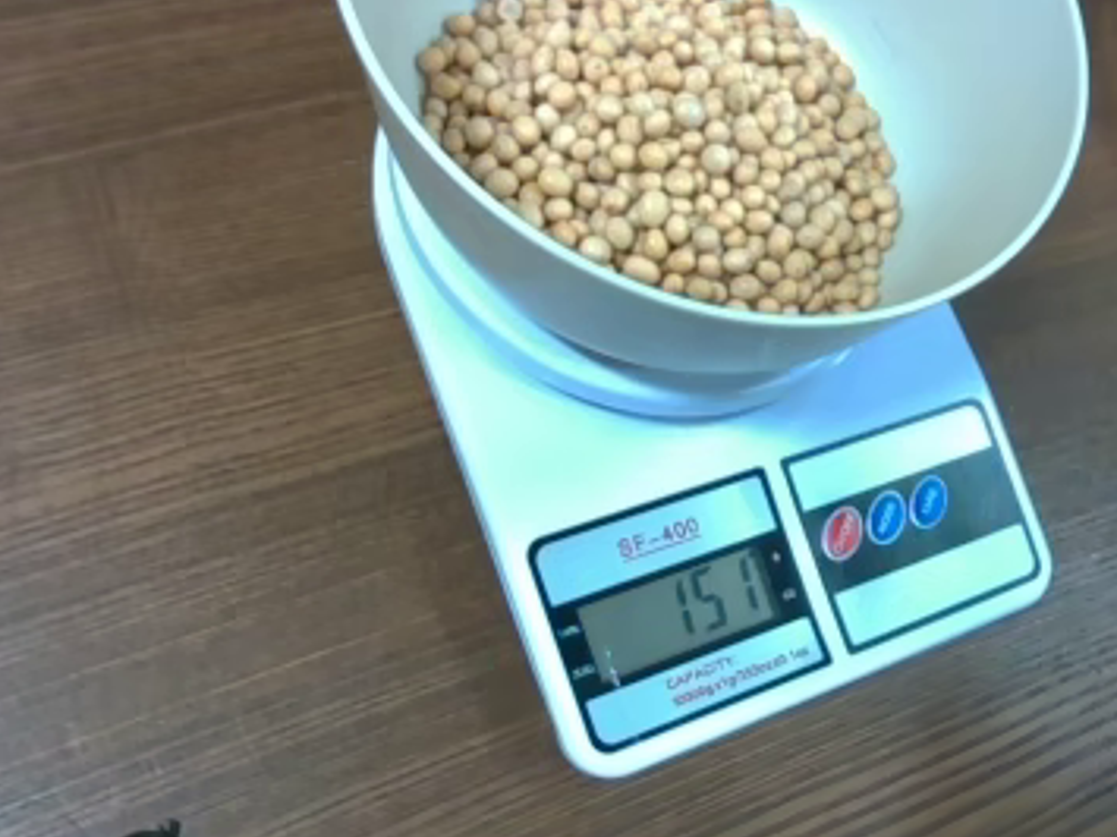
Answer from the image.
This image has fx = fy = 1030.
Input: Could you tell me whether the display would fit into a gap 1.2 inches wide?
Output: Yes
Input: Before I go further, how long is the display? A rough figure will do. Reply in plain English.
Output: Lengthwise, the display comes in at around 2 inches.
